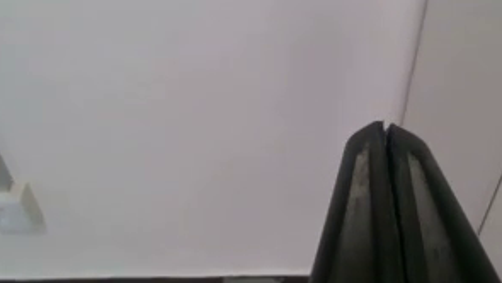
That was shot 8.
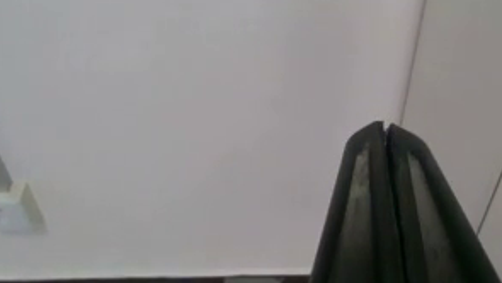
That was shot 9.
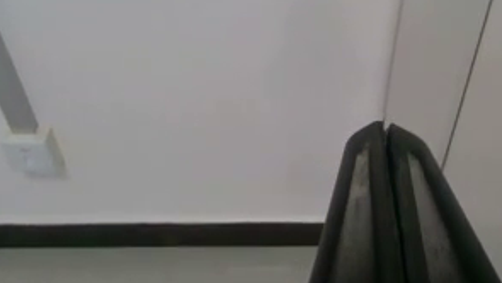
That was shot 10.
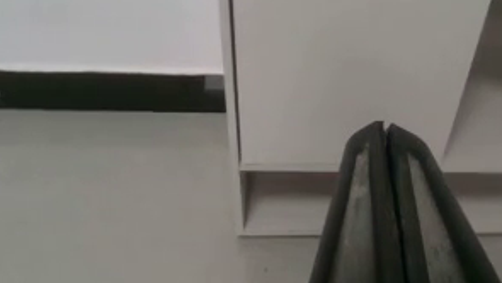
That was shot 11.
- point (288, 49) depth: 59.9 centimetres.
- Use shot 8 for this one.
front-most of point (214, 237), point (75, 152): Point (75, 152).
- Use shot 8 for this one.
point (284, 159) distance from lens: 87.0 centimetres.
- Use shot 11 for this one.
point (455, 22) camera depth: 57.5 centimetres.
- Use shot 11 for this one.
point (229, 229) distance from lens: 85.8 centimetres.
